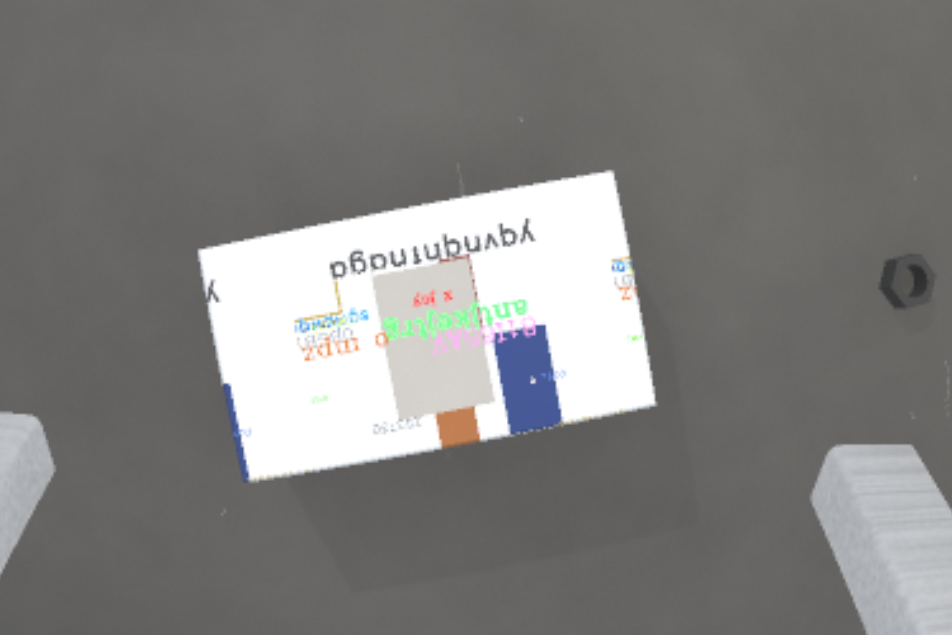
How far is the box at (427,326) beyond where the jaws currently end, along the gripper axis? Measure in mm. 100 mm
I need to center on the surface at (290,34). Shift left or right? left
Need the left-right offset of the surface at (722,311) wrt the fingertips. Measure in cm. 8.5 cm right
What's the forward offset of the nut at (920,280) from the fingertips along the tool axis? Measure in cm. 14.3 cm
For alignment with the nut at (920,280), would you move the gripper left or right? right
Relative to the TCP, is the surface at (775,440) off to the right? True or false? true
